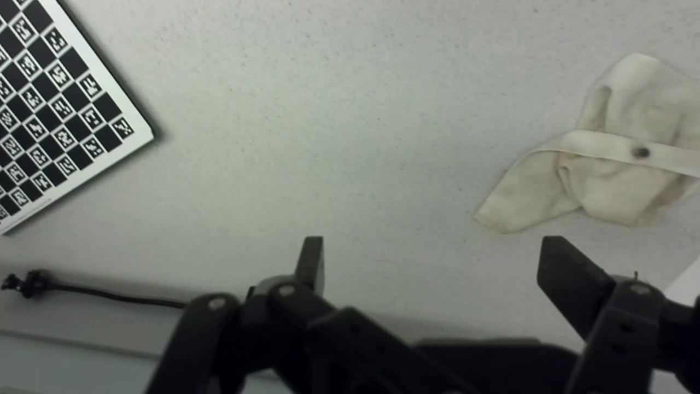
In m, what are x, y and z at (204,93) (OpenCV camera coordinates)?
(-0.182, -0.130, 0.497)

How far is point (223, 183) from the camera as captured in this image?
1.826 ft

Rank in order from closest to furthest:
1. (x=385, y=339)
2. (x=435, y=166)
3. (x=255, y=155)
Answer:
(x=385, y=339) < (x=435, y=166) < (x=255, y=155)

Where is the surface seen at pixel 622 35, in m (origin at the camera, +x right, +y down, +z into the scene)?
(0.260, -0.156, 0.386)

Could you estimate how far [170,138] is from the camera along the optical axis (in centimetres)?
53.6

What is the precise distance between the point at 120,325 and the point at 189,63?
0.445 meters

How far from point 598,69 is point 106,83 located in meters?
0.557

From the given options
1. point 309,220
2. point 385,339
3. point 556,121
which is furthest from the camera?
point 309,220

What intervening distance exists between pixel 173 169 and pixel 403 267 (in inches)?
13.83

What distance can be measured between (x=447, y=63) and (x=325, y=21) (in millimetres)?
138

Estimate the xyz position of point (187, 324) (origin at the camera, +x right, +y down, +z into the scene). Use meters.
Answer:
(-0.041, 0.032, 0.101)

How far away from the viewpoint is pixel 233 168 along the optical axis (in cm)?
54.2

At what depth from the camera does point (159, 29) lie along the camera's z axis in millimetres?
469

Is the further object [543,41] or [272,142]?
[272,142]

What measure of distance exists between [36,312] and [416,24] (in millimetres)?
740

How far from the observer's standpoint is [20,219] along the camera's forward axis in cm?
62.1

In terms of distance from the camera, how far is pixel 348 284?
23.84 inches

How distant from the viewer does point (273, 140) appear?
0.511 meters

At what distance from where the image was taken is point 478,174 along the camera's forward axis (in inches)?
18.97

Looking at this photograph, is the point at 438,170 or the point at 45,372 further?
the point at 45,372

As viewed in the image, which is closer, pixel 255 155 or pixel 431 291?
pixel 255 155

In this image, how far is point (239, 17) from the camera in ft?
1.462

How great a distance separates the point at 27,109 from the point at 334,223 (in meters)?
0.434
